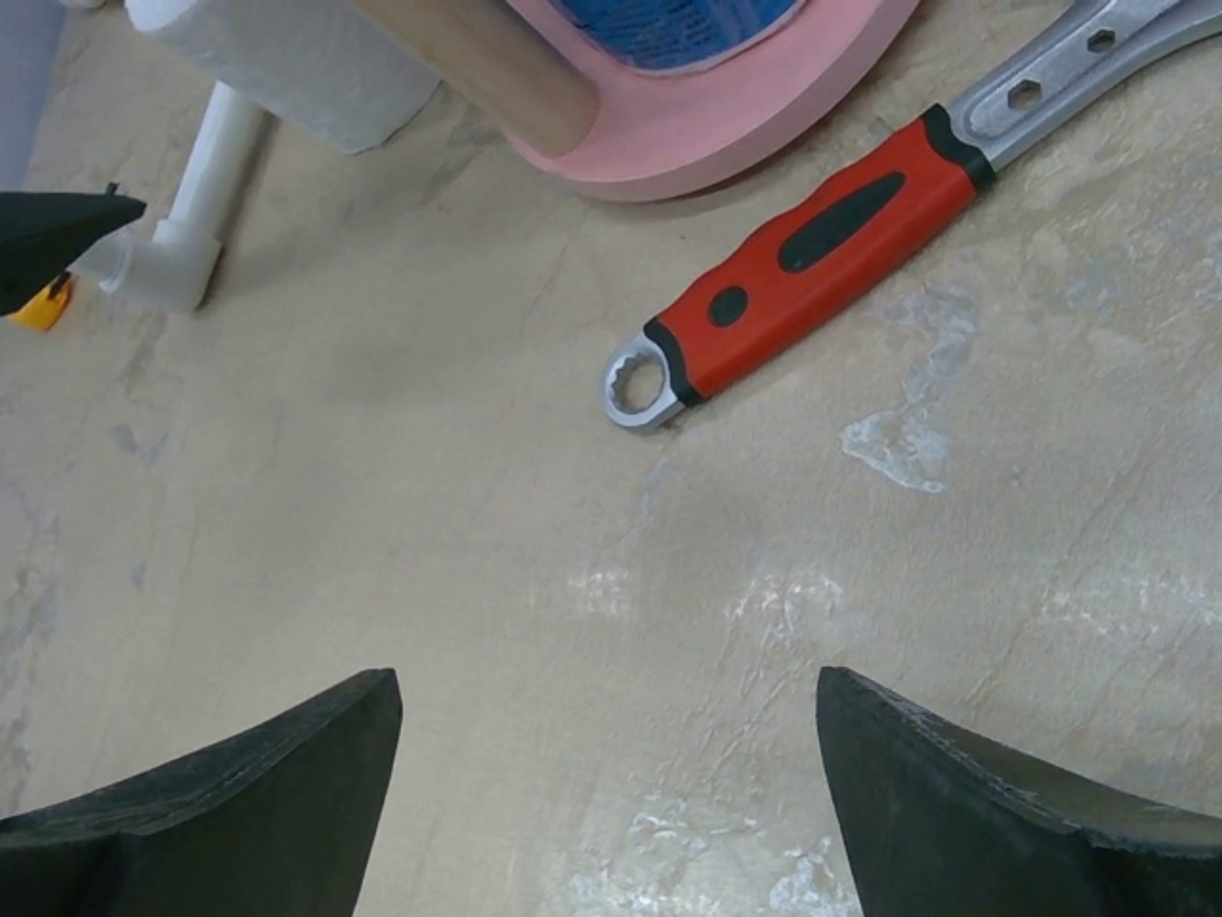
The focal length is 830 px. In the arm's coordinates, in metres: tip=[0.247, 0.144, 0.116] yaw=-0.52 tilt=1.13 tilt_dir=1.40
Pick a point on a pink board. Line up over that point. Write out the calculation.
Pink board: at (686, 128)
Spot straight below the gripper: (830, 684)
Gap right in the image: about -0.019 m
Gap up in the image: about 0.169 m
Image right, in the arm's axes = (cos(yaw), sin(yaw)) = (cos(-0.52), sin(-0.52)) = (0.868, -0.497)
Image up, in the arm's axes = (-sin(yaw), cos(yaw)) = (0.497, 0.868)
Move = gap right * image right + gap up * image up = -0.019 * (0.868, -0.497) + 0.169 * (0.497, 0.868) = (0.068, 0.156) m
New position = tip + move = (0.247, 0.144) + (0.068, 0.156) = (0.315, 0.300) m
Length of the move = sqrt(0.068^2 + 0.156^2) = 0.170 m
Lined up already (within 0.02 m)? 0.170 >= 0.02, so no
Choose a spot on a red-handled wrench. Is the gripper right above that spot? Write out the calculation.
Red-handled wrench: at (827, 249)
Spot straight below the gripper: (830, 684)
Gap right in the image: about 0.017 m
Gap up in the image: about 0.121 m
Image right, in the arm's axes = (cos(yaw), sin(yaw)) = (cos(-0.52), sin(-0.52)) = (0.868, -0.497)
Image up, in the arm's axes = (-sin(yaw), cos(yaw)) = (0.497, 0.868)
Move = gap right * image right + gap up * image up = 0.017 * (0.868, -0.497) + 0.121 * (0.497, 0.868) = (0.075, 0.097) m
New position = tip + move = (0.247, 0.144) + (0.075, 0.097) = (0.322, 0.241) m
Length of the move = sqrt(0.075^2 + 0.097^2) = 0.123 m
Lined up (within 0.02 m)? 0.123 >= 0.02, so no
